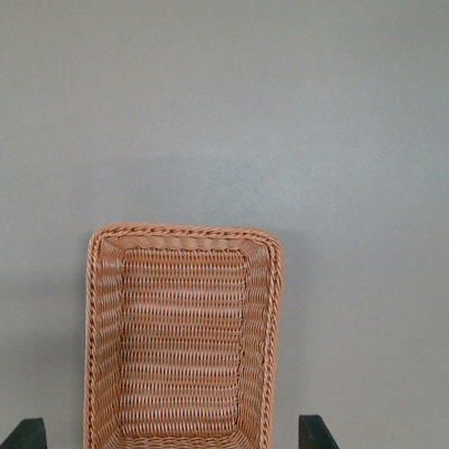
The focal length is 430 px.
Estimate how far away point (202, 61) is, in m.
0.557
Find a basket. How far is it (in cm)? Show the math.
Pixel: (184, 296)
Opposite edges: (87, 351), (274, 355)
Size in pixels = sqrt((274 - 87)**2 + (355 - 351)**2) = 187 px
Actual size ~ 23.6 cm
Distance from the camera = focal length * actual size / size in pixels = 430 * 23.6 / 187 = 54.3 cm
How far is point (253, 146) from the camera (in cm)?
57.1
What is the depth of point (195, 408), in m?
0.607
